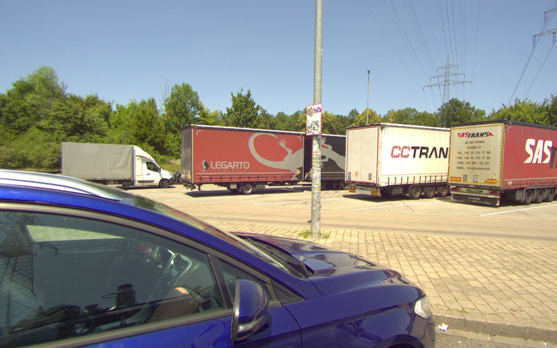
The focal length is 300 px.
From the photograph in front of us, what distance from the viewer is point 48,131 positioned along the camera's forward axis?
118 ft

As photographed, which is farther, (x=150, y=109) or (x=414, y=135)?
(x=150, y=109)

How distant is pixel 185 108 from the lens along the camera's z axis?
44260 mm

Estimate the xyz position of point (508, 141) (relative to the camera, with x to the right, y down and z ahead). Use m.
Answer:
(11.02, -1.50, 14.72)

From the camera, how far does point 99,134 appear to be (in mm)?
37875

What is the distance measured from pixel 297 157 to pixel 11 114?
131 feet

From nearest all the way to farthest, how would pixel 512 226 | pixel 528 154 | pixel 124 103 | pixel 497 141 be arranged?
pixel 512 226 → pixel 497 141 → pixel 528 154 → pixel 124 103

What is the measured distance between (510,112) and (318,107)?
135 ft

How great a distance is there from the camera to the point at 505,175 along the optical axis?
579 inches

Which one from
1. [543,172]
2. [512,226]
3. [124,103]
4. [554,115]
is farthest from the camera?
[124,103]

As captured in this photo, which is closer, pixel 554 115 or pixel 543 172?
pixel 543 172

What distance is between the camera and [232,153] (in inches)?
728

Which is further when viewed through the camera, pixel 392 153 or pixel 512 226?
pixel 392 153

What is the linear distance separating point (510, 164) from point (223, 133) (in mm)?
14971

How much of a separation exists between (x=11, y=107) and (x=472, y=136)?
49.8m

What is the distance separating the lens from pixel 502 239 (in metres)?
6.41

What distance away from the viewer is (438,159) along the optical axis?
1857 centimetres

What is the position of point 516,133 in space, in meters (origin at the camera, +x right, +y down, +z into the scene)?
(11.63, -1.88, 15.01)

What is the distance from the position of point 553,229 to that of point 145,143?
109 feet

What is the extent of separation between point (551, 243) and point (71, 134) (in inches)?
1661

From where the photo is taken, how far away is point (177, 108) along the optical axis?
40322 mm

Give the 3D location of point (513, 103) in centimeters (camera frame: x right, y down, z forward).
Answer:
(2926, -843, 3838)

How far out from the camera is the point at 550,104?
3595 centimetres
